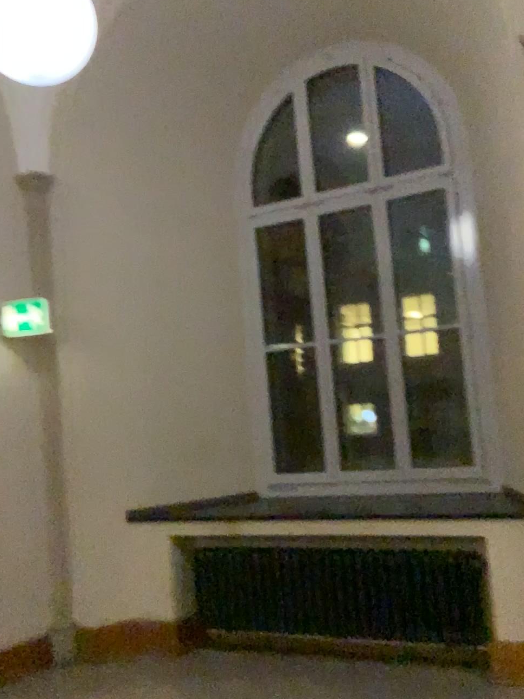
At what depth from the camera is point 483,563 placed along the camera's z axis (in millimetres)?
4838

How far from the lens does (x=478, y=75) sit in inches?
180

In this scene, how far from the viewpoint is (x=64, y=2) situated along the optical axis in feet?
11.4

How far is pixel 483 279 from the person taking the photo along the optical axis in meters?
4.93

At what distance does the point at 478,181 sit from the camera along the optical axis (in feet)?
15.6

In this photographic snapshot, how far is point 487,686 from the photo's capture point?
4.46 meters

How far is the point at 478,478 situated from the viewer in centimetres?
498

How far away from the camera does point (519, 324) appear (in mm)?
4587

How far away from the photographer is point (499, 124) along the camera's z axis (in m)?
4.53

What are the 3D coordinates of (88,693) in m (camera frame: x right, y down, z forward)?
(-0.94, 1.87, 4.73)

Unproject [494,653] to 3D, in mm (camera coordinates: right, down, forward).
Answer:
(1259, 1640, 4728)
